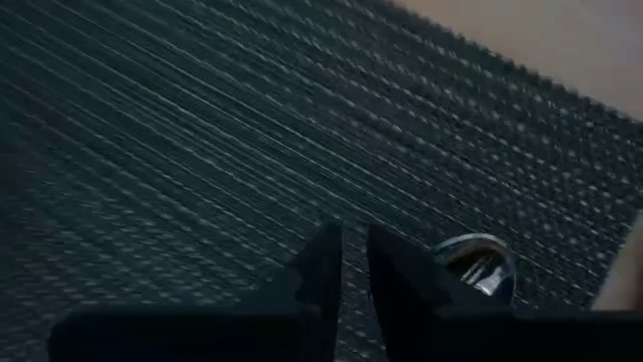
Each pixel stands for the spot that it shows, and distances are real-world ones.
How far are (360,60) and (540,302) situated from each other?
0.406ft

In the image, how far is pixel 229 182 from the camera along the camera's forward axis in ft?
0.48

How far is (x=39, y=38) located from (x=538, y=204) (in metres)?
0.25

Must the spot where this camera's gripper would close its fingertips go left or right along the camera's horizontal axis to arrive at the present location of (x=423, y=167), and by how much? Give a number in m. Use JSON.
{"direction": "right", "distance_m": 0.032}

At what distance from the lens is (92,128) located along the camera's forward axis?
0.514 feet

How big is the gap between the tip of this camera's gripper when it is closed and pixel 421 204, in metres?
0.04

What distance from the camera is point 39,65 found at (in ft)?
0.53

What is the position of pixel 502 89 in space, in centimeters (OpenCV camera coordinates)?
(7.6, -3.9, 13.6)

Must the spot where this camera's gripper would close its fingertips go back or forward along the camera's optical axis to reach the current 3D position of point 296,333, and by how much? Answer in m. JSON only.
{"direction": "back", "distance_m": 0.075}

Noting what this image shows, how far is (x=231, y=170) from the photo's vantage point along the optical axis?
0.479 feet

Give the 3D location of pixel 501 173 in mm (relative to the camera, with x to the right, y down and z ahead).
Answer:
(74, -4, 133)

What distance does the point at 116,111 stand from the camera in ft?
0.51

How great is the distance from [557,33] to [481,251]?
9.7cm

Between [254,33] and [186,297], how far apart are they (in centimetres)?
12.4

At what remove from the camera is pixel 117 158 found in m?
0.15

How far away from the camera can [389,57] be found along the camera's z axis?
0.471 feet

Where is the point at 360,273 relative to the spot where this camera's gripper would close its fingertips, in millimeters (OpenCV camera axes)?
(5, 19, 26)

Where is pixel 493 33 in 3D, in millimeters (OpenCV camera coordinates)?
(74, -64, 139)

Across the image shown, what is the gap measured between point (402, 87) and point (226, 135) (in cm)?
8.1

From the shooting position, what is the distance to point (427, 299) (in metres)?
0.06

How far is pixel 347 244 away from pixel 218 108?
8.5cm

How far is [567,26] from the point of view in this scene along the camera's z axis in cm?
13.5
